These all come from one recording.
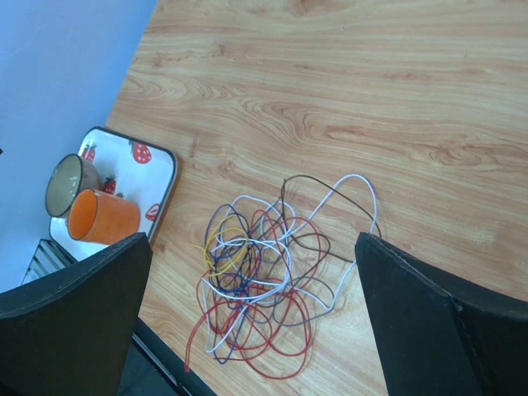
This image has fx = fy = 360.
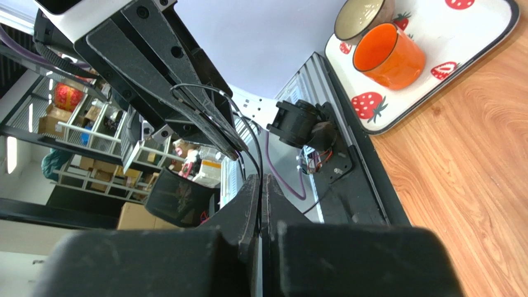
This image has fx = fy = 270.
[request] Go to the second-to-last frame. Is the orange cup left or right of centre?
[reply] Left.
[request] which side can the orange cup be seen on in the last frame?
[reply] Right.
